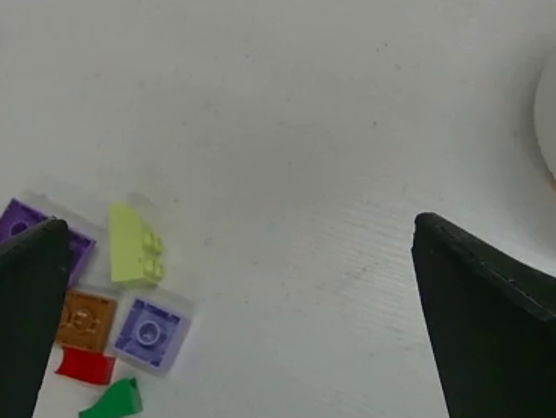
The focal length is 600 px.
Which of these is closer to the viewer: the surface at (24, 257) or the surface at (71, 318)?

The surface at (24, 257).

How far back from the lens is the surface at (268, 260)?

Approx. 36.5 cm.

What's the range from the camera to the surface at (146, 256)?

Approx. 35.0 cm.

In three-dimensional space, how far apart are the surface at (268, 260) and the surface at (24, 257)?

Approx. 24.9 cm.

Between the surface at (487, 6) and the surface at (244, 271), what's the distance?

Approx. 24.3 cm.

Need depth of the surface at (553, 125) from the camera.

Approx. 32.0 cm.

